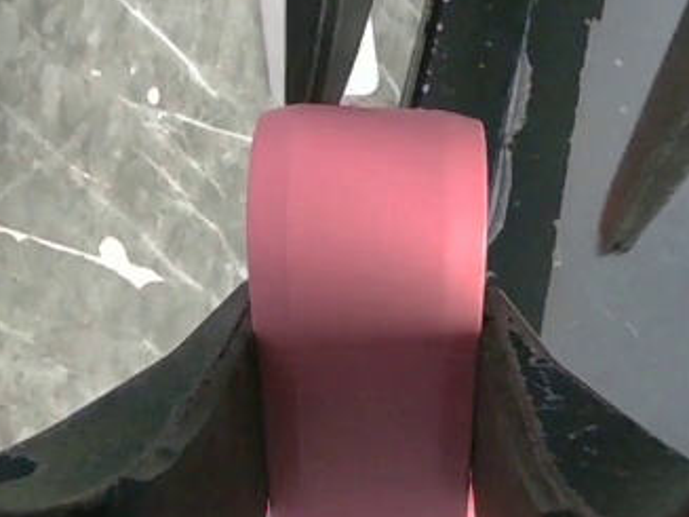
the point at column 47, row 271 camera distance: 42.4 cm
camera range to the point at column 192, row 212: 45.9 cm
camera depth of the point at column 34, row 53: 42.6 cm
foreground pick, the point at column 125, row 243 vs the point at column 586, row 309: the point at column 125, row 243
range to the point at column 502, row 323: 12.0 cm
